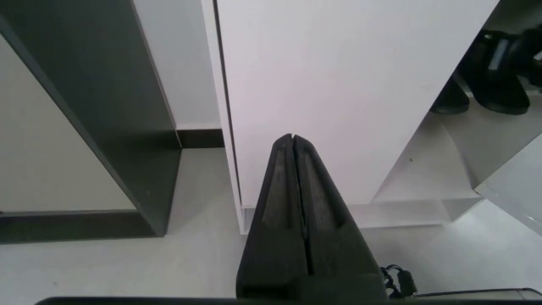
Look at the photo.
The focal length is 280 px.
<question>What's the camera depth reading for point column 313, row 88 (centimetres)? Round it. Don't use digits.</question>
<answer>Twenty-six centimetres.</answer>
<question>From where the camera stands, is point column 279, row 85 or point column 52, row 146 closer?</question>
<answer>Point column 279, row 85.</answer>
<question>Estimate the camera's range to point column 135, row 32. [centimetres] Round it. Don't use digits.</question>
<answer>Forty-two centimetres.</answer>
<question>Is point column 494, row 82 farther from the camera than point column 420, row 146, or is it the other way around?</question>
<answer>Point column 420, row 146.</answer>
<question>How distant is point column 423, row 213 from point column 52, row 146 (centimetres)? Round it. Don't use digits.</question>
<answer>Sixty-two centimetres.</answer>
